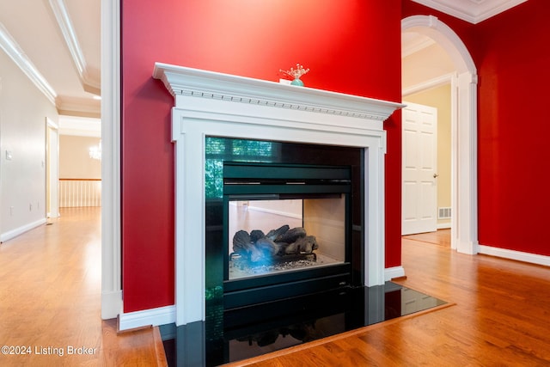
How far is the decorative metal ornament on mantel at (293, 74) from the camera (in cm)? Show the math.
Endpoints: (279, 70), (309, 70)
Actual size ≈ 20.3 cm
Size in the image = 309 - 279 = 30 px
Focal length ≈ 300 px
Depth = focal length × actual size / size in the image = 300 × 20.3 / 30 = 203.0 cm
